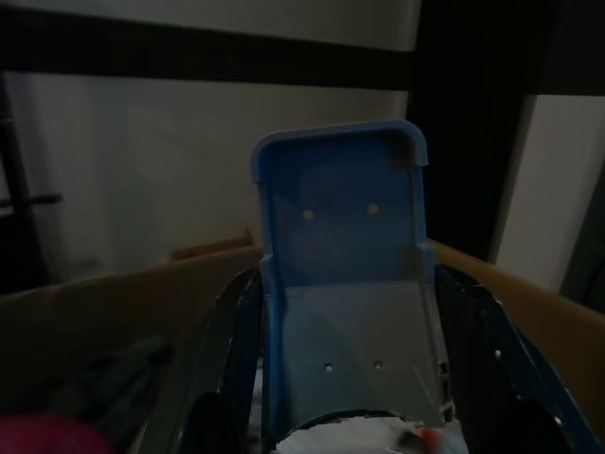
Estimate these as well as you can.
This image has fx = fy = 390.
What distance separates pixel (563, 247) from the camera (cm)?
Approximately 89 cm.

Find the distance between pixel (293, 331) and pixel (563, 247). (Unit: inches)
Approximately 38 in.

